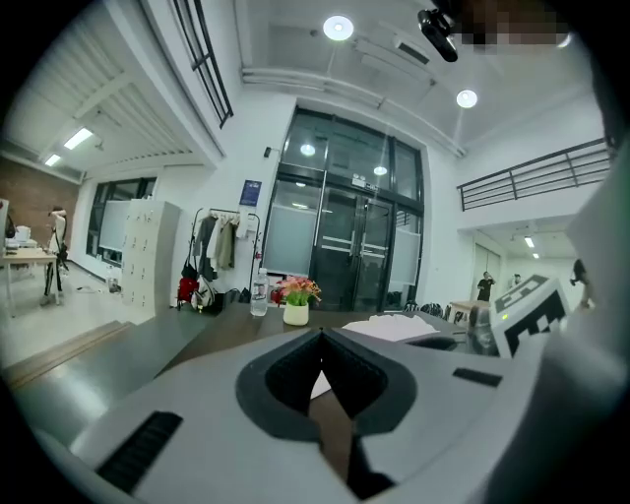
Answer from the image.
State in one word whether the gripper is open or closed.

Closed

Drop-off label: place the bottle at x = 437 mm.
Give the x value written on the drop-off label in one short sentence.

The label gives an x value of 437 mm.

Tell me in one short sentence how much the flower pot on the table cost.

I can't tell the flower pot's price from the photo.

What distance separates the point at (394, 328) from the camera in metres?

0.57 m

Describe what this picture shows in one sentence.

A fisheye view from a gripper looks over a dark tabletop with a potted plant with reddish flowers and a clear bottle, in a bright, high-ceilinged room with tall glass doors, a clothes rack and lockers.

